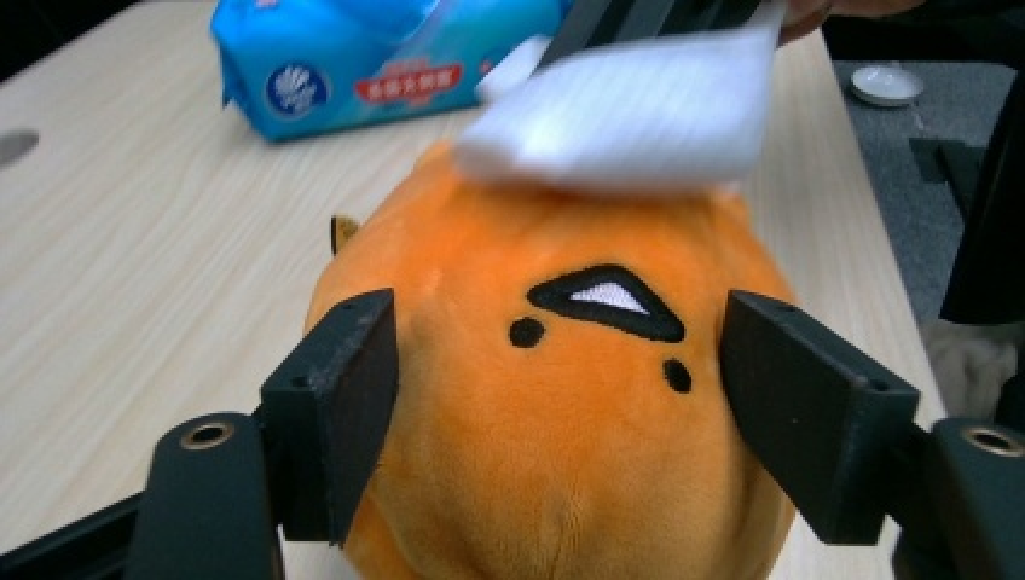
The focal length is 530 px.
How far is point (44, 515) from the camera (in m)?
0.176
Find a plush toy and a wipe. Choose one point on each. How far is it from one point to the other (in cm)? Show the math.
Plush toy: pixel (569, 399), depth ≈ 8.0 cm
Wipe: pixel (629, 109), depth ≈ 9.0 cm
Difference in the image plane ≈ 4.9 cm
Depth difference = 9.0 − 8.0 = 1.0 cm
Total distance = √(difference in the image plane² + depth difference²) = √(4.9² + 1.0²) = 5.0 cm
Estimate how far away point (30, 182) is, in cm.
31.1
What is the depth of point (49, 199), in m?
0.298
